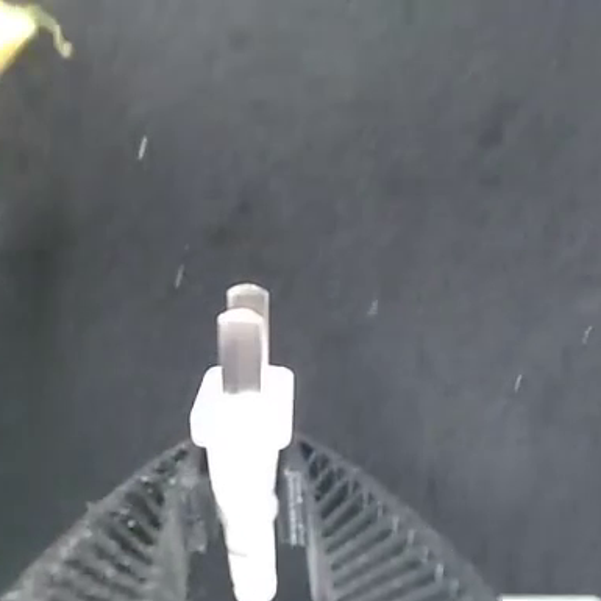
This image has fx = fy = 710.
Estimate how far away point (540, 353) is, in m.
0.157
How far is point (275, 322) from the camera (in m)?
0.151
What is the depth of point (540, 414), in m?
0.157
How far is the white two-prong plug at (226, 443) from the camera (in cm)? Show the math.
Real size ≈ 1.5 cm
Opposite edges: (192, 440), (282, 449)
Apparent size = √((282 - 192)² + (449 - 440)²) = 90 px
Distance from the camera = focal length · real size / apparent size = 710 · 1.5 / 90 = 11.8 cm
